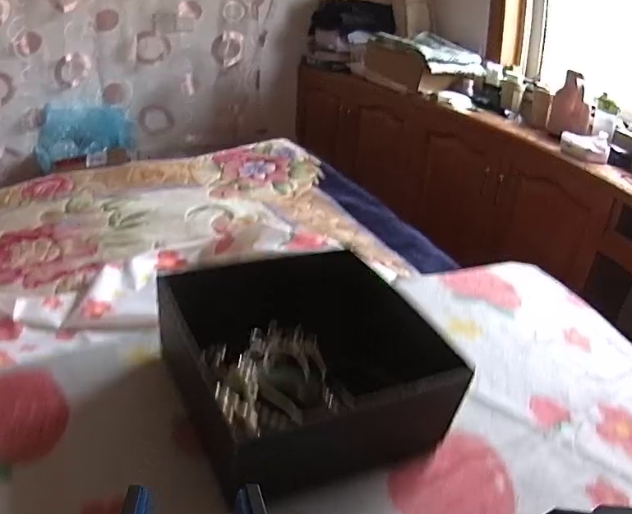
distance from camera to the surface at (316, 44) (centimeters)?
Its depth is about 218.2 centimeters.
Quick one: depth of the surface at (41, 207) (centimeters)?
110.8 centimeters, roughly.
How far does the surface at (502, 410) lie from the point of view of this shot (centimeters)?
Looks like 29.8 centimeters.
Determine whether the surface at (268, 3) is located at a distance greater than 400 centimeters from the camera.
No.
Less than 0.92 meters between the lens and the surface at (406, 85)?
No.
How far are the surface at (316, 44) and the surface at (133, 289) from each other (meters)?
1.734 meters
